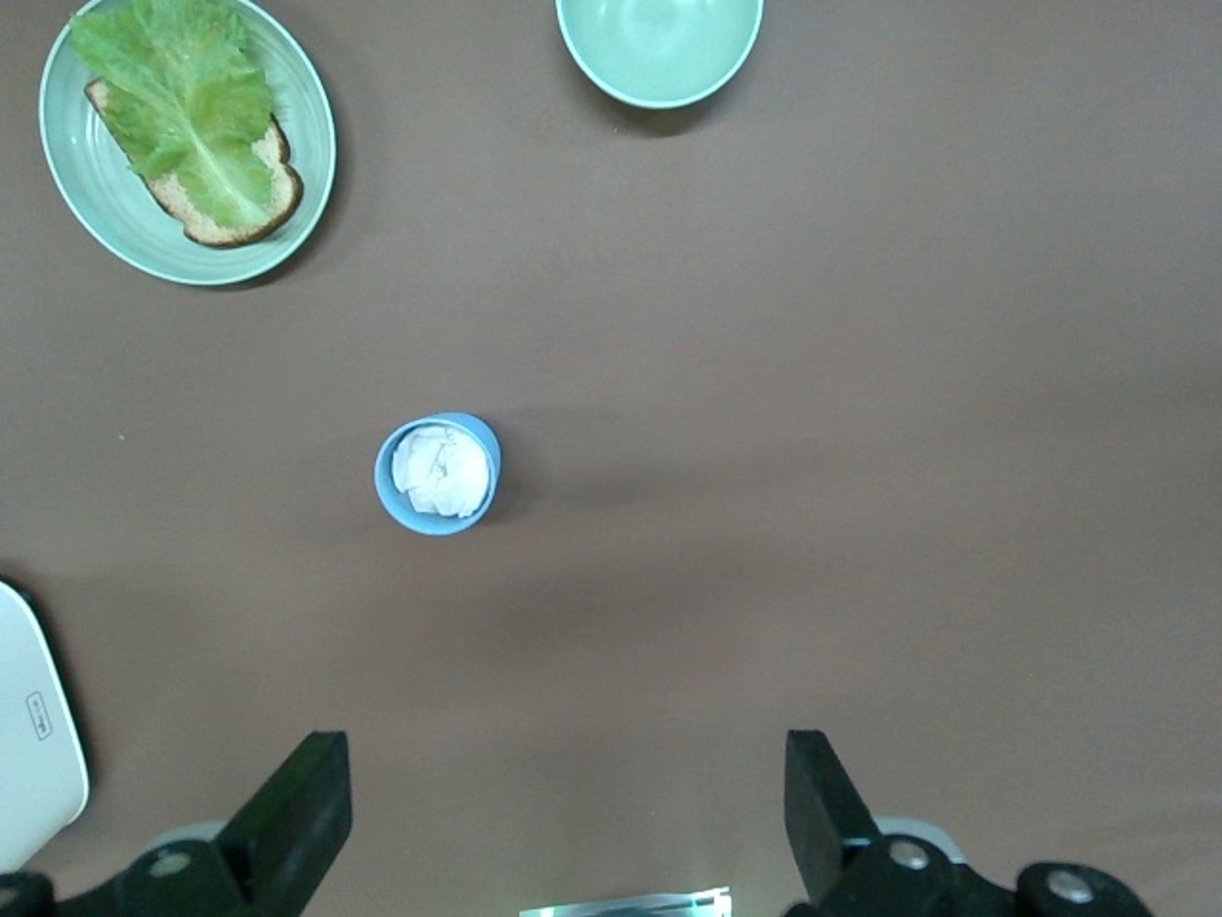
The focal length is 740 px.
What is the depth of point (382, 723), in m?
0.63
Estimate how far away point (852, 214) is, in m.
0.56
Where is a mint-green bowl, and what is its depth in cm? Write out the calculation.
Pixel: (652, 52)
Endpoints: (571, 54), (747, 54)
Size in pixels = 747 - 571 = 176 px
True size ≈ 11.7 cm
Depth = focal length * true size / size in pixels = 740 * 11.7 / 176 = 49.2 cm
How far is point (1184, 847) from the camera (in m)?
0.68
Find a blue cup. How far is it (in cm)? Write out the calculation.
Pixel: (430, 524)
Endpoints: (375, 474), (499, 474)
Size in pixels = 499 - 375 = 124 px
True size ≈ 8.3 cm
Depth = focal length * true size / size in pixels = 740 * 8.3 / 124 = 49.5 cm
